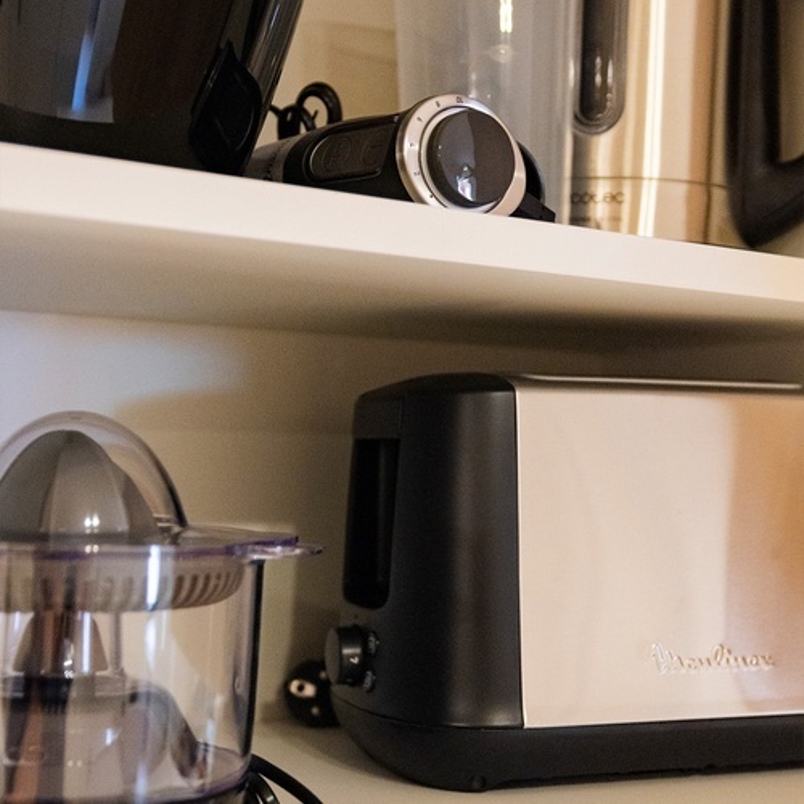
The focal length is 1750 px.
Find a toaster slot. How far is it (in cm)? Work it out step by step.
Location: (370, 521)
Edges: (364, 607), (377, 439)
Apparent span = √((377 - 364)² + (607 - 439)²) = 169 px
Actual span ≈ 9.8 cm
Depth = focal length × actual span / apparent span = 1750 × 9.8 / 169 = 101.5 cm
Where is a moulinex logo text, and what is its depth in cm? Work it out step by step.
Location: (709, 661)
Edges: (652, 658), (774, 661)
Apparent span = √((774 - 652)² + (661 - 658)²) = 122 px
Actual span ≈ 6.6 cm
Depth = focal length × actual span / apparent span = 1750 × 6.6 / 122 = 94.7 cm
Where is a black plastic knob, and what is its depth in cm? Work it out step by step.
Location: (470, 159)
Edges: (459, 111), (483, 205)
Apparent span = √((483 - 459)² + (205 - 111)²) = 97 px
Actual span ≈ 4.8 cm
Depth = focal length × actual span / apparent span = 1750 × 4.8 / 97 = 86.6 cm
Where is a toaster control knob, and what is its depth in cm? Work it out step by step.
Location: (349, 655)
Edges: (348, 684), (351, 626)
Apparent span = √((351 - 348)² + (684 - 626)²) = 58 px
Actual span ≈ 3.2 cm
Depth = focal length × actual span / apparent span = 1750 × 3.2 / 58 = 96.6 cm
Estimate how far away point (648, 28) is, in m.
0.995
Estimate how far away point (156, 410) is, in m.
1.068
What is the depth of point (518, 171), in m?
0.870
